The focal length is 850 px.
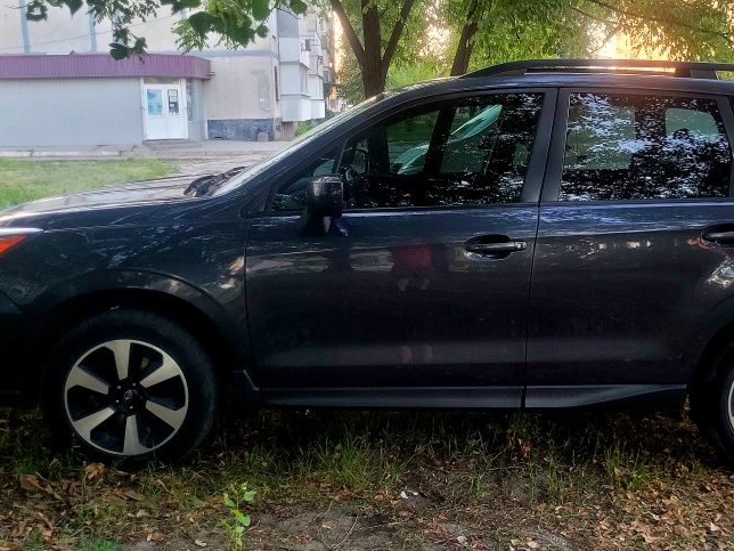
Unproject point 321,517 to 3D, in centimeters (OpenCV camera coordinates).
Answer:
(-18, 100, 362)

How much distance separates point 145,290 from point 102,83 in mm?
34330

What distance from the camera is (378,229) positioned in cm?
375

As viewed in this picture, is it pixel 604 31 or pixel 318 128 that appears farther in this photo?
pixel 604 31

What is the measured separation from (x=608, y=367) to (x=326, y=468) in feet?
4.48

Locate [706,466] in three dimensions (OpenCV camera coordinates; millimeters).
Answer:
(1630, 917, 4019)

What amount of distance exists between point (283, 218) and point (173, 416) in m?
0.99

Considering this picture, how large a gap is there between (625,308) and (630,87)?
1.05m

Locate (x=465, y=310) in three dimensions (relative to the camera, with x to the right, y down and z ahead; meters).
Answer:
(0.43, 0.15, 3.71)

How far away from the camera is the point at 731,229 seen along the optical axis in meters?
3.66

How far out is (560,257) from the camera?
12.1 ft

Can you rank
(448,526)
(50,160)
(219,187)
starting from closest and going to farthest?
(448,526)
(219,187)
(50,160)

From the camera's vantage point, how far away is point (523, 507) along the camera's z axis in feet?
12.0

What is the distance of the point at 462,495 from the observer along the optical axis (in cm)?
378

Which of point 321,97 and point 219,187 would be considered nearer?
point 219,187

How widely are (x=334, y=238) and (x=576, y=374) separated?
1.23 metres

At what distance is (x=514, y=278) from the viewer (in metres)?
3.68

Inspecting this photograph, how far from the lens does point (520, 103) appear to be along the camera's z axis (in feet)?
12.7

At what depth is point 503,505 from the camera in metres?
3.67

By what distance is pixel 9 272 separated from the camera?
12.8 feet

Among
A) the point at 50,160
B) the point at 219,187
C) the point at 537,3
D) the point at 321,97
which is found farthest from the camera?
the point at 321,97

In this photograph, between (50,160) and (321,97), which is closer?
(50,160)

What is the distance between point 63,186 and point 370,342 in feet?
48.3
